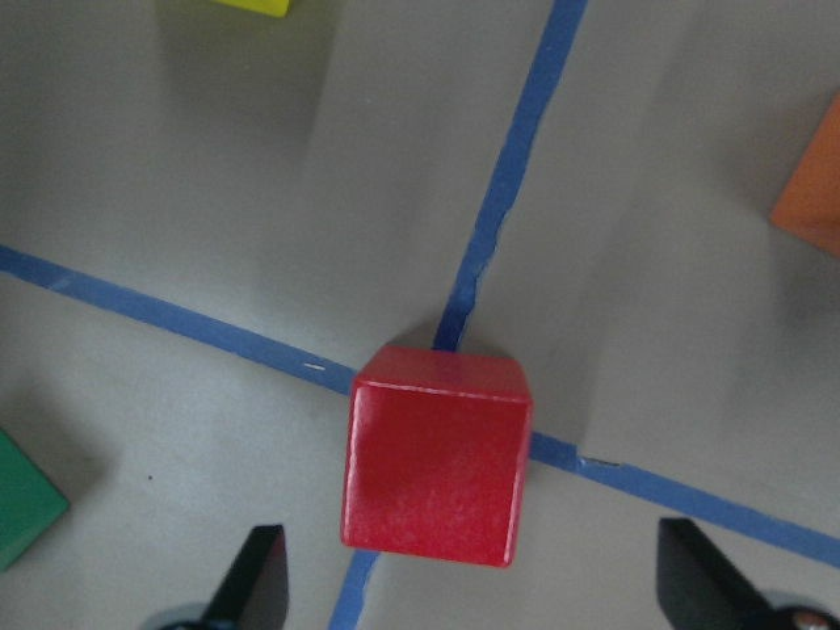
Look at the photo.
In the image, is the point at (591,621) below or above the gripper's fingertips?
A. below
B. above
A. below
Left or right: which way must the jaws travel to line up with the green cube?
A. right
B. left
B. left
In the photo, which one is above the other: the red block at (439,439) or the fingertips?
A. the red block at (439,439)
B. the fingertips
A. the red block at (439,439)
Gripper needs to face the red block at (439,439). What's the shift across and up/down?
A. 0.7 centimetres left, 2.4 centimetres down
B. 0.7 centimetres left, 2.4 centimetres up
B. 0.7 centimetres left, 2.4 centimetres up
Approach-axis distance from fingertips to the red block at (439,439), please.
0.6 centimetres.
